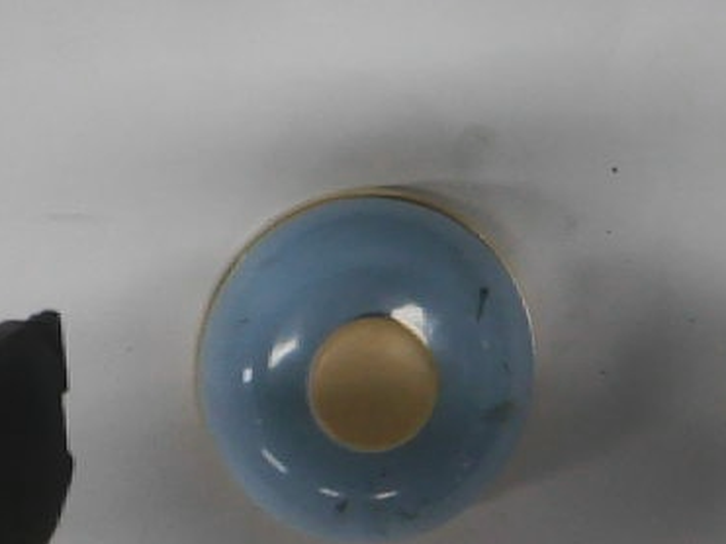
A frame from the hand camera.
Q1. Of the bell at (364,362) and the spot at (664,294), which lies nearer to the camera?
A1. the bell at (364,362)

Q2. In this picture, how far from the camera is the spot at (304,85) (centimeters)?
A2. 19.6 cm

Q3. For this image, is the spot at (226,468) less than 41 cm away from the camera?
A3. yes

